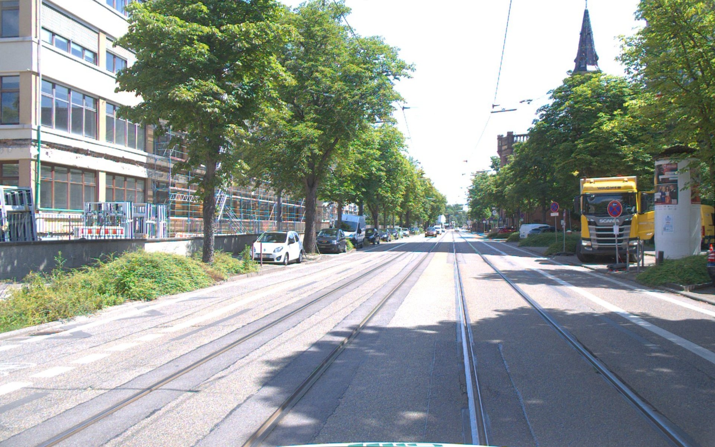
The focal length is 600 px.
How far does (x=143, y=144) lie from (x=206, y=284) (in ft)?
92.8

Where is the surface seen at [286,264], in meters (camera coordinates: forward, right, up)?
(26.29, -3.36, -1.84)

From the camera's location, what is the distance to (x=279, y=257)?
2581cm

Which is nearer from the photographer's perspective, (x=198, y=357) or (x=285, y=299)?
(x=198, y=357)

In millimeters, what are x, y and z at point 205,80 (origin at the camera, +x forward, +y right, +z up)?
(17580, -4609, 3876)

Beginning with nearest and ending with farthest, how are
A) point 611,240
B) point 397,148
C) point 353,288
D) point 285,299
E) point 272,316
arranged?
point 272,316
point 285,299
point 353,288
point 611,240
point 397,148

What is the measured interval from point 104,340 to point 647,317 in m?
8.91

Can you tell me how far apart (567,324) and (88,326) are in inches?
315

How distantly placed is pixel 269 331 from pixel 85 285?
599 centimetres

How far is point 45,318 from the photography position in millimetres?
10575

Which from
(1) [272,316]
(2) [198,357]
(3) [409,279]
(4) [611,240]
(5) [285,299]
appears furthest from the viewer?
(4) [611,240]

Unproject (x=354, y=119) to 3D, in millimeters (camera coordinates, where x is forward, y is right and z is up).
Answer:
(29086, -428, 4635)

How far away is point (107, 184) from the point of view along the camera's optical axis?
4245cm

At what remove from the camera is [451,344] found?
313 inches

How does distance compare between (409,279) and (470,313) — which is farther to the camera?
(409,279)

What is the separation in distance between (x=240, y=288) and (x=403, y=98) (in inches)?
678

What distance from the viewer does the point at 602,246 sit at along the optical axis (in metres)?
26.6

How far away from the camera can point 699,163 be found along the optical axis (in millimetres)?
21699

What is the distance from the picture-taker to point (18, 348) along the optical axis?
8243 millimetres

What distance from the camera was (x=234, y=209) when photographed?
194 ft

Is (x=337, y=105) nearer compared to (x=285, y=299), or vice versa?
(x=285, y=299)

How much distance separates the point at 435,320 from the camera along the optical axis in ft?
32.5

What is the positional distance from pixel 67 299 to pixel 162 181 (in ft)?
112
